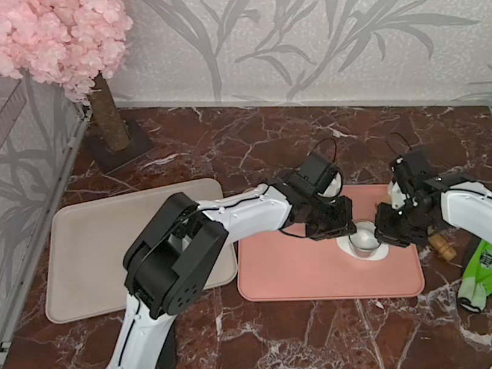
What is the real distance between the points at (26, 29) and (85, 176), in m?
0.484
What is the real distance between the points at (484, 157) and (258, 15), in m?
0.667
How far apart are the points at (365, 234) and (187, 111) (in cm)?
57.9
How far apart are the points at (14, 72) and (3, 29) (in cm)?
7.4
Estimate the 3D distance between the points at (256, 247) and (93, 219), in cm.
37.6
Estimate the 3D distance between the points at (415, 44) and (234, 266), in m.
0.706
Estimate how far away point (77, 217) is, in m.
1.004
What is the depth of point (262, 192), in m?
0.694
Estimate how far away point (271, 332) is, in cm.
85.0
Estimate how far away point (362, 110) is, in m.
1.210
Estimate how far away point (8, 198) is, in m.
0.951
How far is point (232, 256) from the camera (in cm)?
93.4
